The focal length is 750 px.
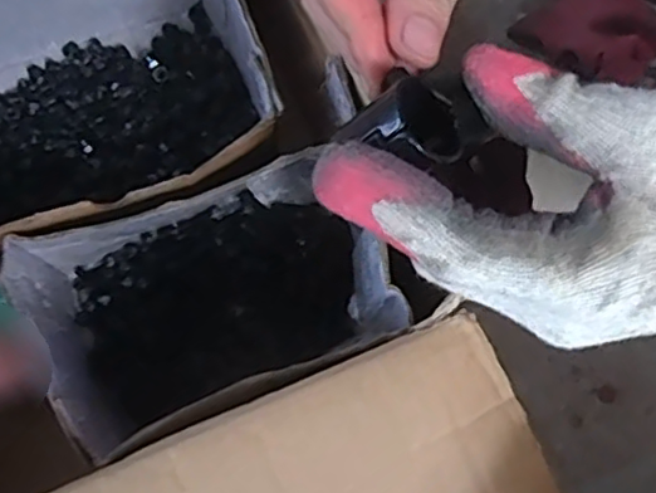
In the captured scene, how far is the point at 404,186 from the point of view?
219 mm

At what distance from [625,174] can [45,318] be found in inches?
11.34

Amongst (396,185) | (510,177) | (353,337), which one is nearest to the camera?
(396,185)

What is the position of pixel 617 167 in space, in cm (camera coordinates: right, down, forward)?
(9.0, -2.4, 23.8)

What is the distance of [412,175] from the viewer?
0.22m

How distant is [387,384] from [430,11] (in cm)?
15.4

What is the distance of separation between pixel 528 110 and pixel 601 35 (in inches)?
11.51

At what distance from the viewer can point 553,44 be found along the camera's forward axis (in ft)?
1.68

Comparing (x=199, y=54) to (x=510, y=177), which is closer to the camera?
(x=510, y=177)

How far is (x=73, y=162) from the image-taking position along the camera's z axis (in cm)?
45.4

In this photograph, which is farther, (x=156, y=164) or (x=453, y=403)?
(x=156, y=164)

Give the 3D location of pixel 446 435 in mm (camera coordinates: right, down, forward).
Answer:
(51, 81, 321)

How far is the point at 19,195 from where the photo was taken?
44.4cm

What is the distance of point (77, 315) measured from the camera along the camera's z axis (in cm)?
45.0

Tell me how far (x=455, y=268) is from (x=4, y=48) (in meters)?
0.37

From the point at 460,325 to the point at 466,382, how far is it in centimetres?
2.5

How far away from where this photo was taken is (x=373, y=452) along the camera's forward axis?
0.32 metres

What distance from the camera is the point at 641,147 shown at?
0.775 ft

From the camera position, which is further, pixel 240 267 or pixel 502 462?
pixel 240 267

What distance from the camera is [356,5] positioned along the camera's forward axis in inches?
10.18

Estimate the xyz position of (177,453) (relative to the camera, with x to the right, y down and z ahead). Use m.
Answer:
(-0.063, 0.087, 0.312)

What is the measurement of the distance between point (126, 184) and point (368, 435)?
8.63 inches

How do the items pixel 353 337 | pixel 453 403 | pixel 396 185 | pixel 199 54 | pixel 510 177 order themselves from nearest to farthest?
1. pixel 396 185
2. pixel 510 177
3. pixel 453 403
4. pixel 353 337
5. pixel 199 54
